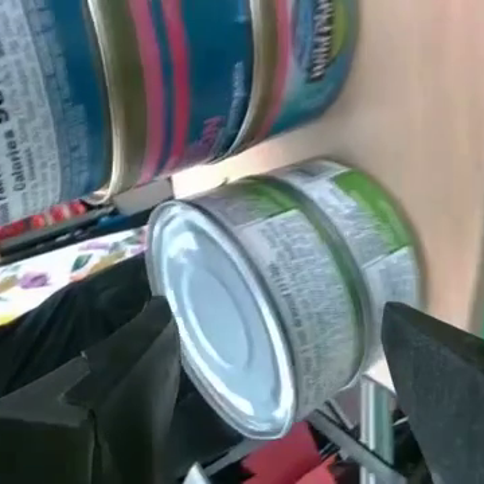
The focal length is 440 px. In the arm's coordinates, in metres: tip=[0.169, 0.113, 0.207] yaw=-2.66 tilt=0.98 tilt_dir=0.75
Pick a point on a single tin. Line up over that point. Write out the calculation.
Single tin: at (277, 309)
Where the gripper would land: (431, 244)
Error right in the image: about -0.009 m
Error up in the image: about -0.006 m
Image right, in the arm's axes = (cos(yaw), sin(yaw)) = (cos(-2.66), sin(-2.66)) = (-0.886, -0.463)
Image up, in the arm's axes = (-sin(yaw), cos(yaw)) = (0.463, -0.886)
Move = error right * image right + error up * image up = -0.009 * (-0.886, -0.463) + (-0.006) * (0.463, -0.886) = (0.005, 0.009) m
New position = tip + move = (0.169, 0.113) + (0.005, 0.009) = (0.174, 0.122) m
Distance to move = sqrt(0.005^2 + 0.009^2) = 0.010 m
Lined up before moving (within 0.02 m)? 0.010 < 0.02, so yes
